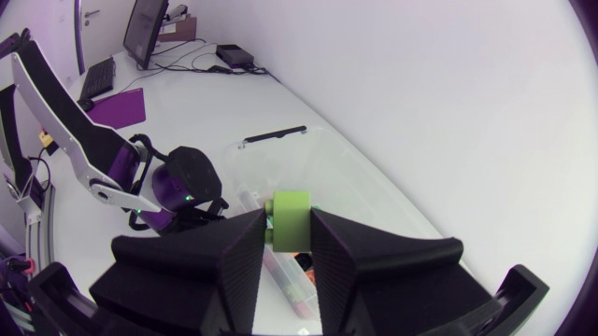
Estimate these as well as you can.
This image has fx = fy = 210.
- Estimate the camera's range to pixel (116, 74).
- 69.9 cm
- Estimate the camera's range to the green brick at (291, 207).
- 10.3 cm
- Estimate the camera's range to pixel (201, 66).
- 86.9 cm
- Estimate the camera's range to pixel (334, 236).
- 6.1 cm
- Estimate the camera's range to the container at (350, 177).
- 33.1 cm
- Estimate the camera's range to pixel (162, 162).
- 20.7 cm
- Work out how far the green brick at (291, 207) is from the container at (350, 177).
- 24.8 cm
